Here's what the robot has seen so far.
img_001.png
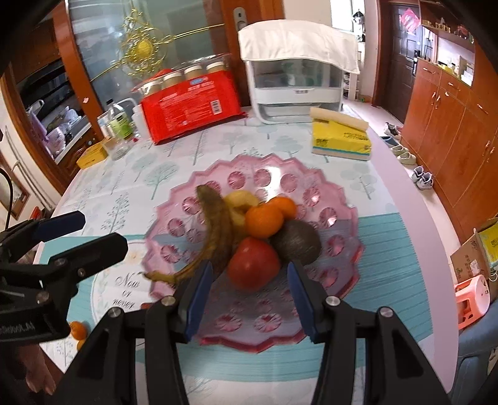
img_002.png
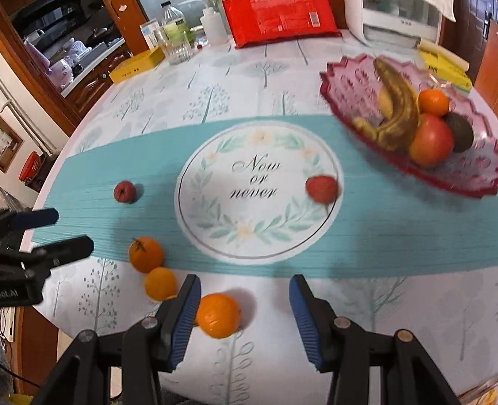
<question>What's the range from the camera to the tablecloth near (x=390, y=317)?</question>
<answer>approximately 15.5 cm</answer>
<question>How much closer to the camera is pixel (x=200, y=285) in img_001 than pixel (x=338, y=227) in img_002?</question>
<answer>11.9 cm</answer>
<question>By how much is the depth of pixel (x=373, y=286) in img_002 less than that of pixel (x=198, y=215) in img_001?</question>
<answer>11.5 cm</answer>
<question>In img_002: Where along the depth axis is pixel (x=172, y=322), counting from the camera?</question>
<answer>approximately 7.3 cm</answer>
